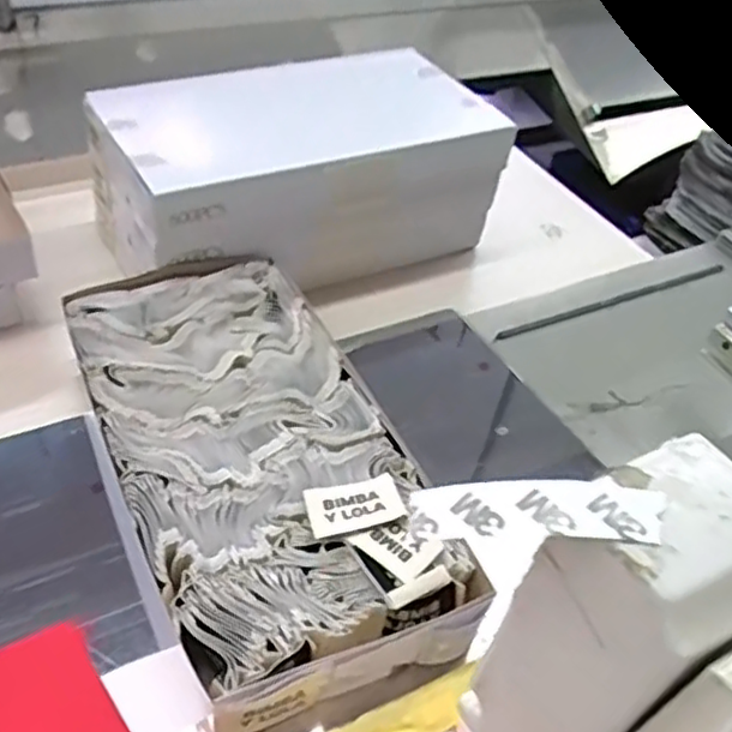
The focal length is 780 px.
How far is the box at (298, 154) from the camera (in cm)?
67.0
